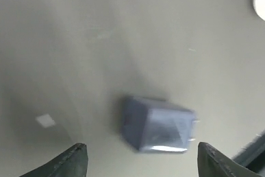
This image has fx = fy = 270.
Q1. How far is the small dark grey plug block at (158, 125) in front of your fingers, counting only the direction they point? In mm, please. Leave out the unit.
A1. 11

